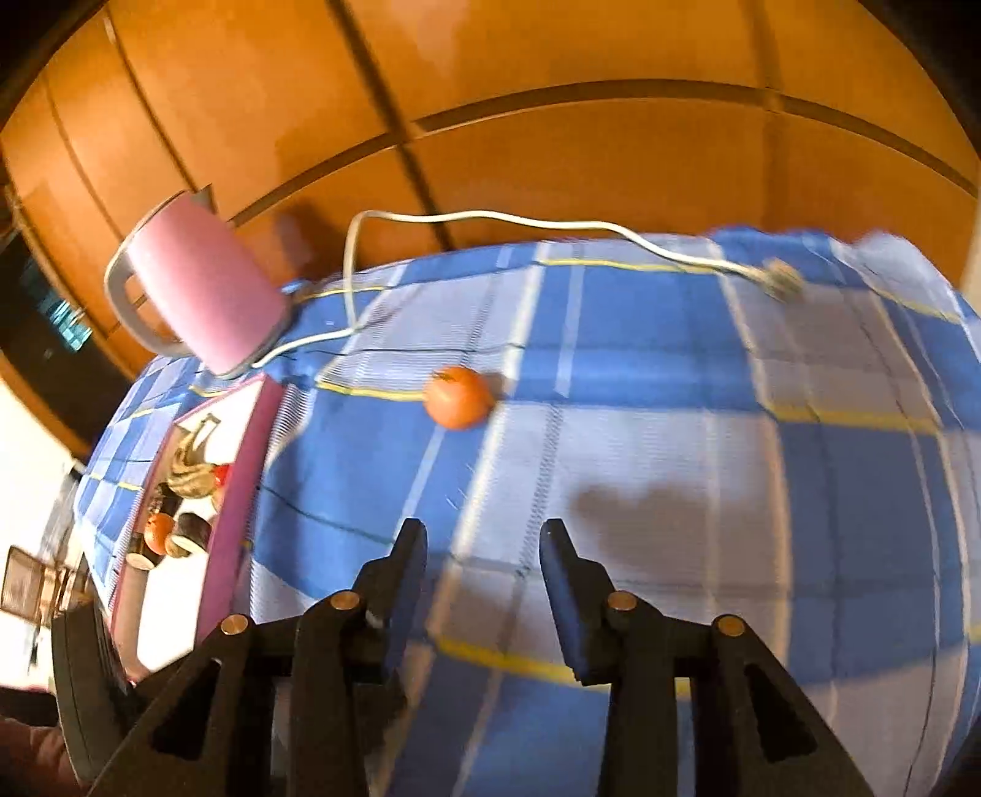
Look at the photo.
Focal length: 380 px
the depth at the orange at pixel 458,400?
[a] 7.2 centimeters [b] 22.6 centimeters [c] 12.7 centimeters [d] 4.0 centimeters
[b] 22.6 centimeters
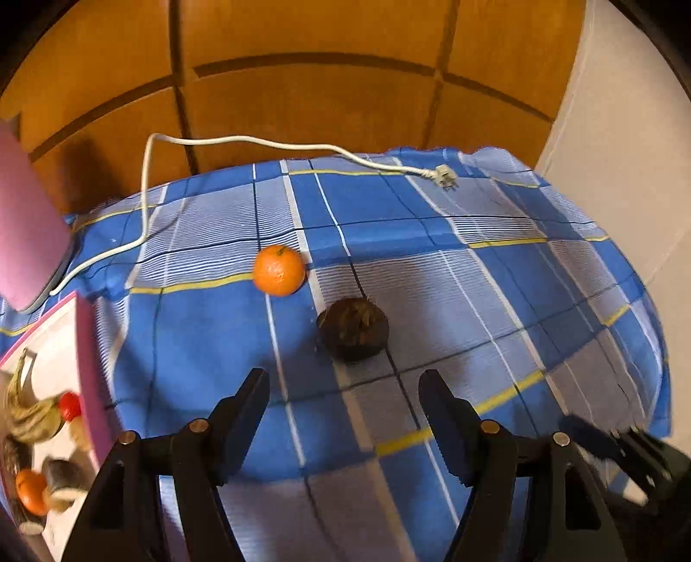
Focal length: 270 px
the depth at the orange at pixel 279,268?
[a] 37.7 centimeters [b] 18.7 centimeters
[b] 18.7 centimeters
